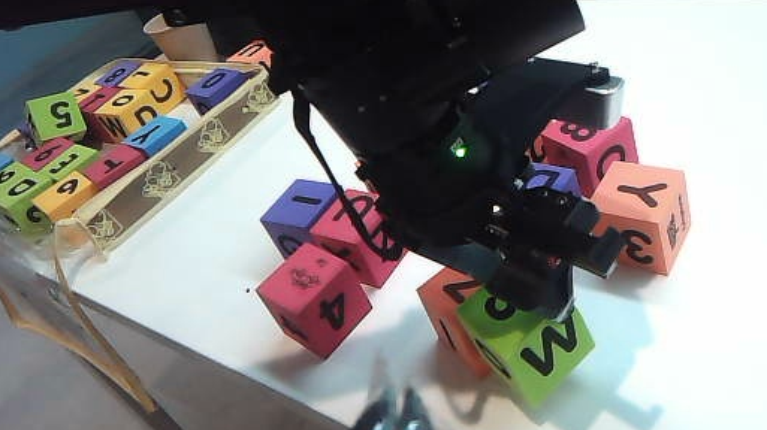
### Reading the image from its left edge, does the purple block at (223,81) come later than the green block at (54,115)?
yes

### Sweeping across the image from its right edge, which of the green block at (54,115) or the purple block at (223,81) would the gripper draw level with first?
the purple block

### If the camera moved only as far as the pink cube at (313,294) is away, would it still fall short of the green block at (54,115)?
yes

